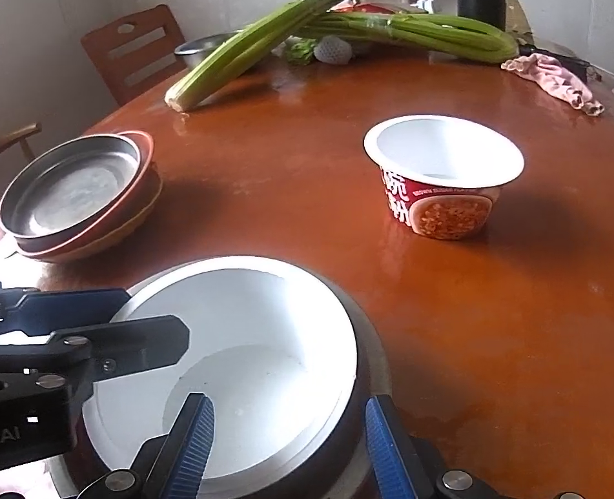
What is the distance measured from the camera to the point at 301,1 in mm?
549

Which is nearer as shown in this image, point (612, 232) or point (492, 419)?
point (492, 419)

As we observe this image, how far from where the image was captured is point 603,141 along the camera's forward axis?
1.247ft

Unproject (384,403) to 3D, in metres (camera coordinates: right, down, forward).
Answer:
(0.023, 0.044, 0.109)

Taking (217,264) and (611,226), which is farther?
(611,226)

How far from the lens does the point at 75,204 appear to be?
30.2 centimetres

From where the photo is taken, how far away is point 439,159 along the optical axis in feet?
0.99

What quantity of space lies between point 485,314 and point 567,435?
0.08 metres

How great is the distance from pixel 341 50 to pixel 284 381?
0.58 meters

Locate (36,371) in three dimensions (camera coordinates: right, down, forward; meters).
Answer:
(-0.073, 0.030, 0.085)

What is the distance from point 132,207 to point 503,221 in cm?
27.5

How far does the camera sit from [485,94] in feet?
1.58

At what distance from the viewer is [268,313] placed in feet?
0.59

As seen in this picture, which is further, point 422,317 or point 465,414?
point 422,317

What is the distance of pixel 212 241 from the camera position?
285 mm

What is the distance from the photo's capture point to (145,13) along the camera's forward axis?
1.15 m

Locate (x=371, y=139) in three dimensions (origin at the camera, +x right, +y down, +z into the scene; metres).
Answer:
(0.044, -0.076, 0.264)

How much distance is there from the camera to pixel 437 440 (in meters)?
0.16

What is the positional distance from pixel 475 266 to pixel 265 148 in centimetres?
24.0

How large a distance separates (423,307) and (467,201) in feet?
0.23

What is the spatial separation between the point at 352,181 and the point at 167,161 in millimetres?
206

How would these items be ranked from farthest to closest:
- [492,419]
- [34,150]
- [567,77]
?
[34,150] → [567,77] → [492,419]

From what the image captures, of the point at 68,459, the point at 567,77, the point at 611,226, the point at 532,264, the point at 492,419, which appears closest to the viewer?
the point at 68,459
